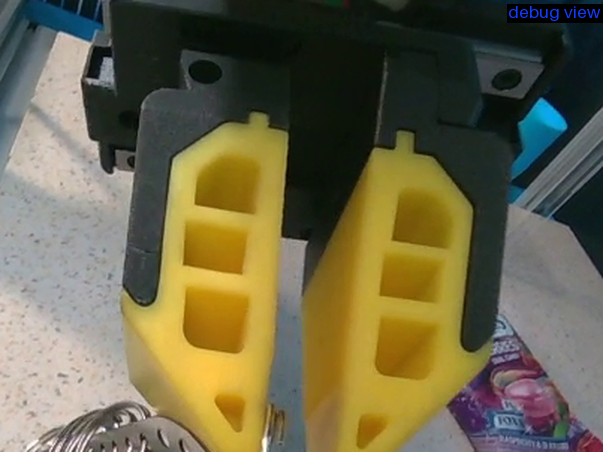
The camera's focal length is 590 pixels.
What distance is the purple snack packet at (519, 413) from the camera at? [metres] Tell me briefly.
I'd say 0.439 m.
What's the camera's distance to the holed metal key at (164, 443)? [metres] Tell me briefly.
The camera is 0.098 m from the holed metal key at (164, 443).
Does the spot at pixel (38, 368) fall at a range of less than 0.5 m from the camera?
yes
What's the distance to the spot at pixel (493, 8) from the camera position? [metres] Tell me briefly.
0.128 m.
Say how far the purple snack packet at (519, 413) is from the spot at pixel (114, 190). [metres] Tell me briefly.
I get 0.350 m.
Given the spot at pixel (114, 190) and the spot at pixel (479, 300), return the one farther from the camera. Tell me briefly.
The spot at pixel (114, 190) sits farther back.
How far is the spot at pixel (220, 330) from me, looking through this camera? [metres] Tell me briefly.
It's roughly 0.101 m from the lens.
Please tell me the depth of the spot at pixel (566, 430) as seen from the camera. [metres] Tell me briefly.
I'd estimate 0.461 m.
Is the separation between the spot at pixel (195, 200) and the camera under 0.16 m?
yes
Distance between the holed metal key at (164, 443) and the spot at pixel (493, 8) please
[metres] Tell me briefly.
I get 0.108 m.
